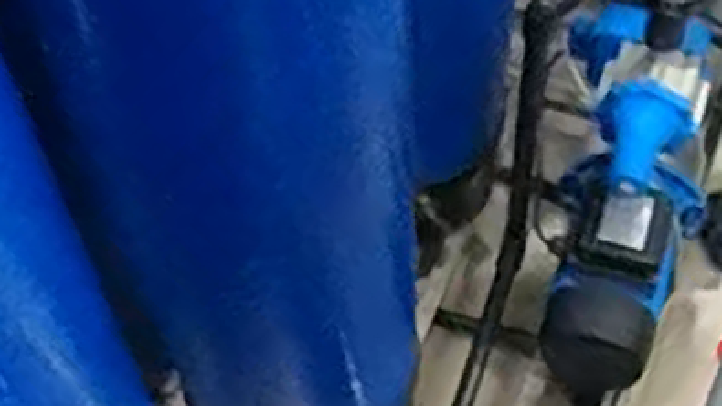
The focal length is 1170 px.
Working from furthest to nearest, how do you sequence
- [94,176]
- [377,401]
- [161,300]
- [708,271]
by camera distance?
[708,271]
[377,401]
[161,300]
[94,176]

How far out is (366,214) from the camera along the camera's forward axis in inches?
41.20

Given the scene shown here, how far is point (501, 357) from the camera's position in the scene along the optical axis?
1428 millimetres

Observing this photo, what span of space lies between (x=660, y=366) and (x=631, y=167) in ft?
1.34

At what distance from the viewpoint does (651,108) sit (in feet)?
4.07

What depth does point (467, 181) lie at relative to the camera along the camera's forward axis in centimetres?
145.0

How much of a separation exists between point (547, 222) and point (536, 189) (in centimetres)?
4.7

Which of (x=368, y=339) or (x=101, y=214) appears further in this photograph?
(x=368, y=339)

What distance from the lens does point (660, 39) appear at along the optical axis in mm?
1234

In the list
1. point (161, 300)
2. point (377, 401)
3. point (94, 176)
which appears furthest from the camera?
point (377, 401)

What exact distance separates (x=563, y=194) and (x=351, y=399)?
0.42 meters

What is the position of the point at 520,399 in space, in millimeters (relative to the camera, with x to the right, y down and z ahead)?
(191, 236, 1392)

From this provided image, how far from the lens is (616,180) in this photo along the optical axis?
4.038 ft

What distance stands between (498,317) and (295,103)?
0.56 m

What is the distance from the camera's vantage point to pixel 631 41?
128.4 cm

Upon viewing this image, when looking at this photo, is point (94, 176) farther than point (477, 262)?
No

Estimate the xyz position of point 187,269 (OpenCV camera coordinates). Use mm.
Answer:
(-153, 59, 1035)

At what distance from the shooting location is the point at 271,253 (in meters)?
1.05

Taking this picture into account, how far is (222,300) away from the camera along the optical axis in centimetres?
106.2

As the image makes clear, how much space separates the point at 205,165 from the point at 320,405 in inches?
11.95

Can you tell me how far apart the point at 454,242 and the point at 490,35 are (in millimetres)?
396

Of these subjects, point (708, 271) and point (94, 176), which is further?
point (708, 271)

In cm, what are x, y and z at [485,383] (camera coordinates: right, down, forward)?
(15.2, 22.1, 142.6)
